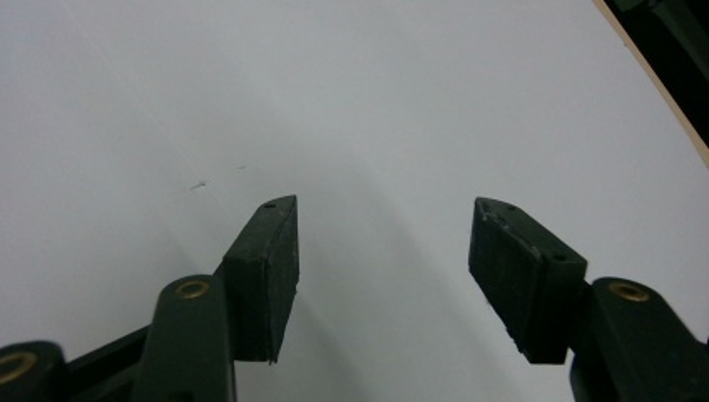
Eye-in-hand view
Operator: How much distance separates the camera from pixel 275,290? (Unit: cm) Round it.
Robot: about 8 cm
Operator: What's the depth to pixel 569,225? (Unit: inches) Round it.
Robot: about 9 in
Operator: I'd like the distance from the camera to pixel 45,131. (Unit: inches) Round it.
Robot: about 5 in
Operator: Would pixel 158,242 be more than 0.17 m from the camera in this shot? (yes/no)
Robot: no
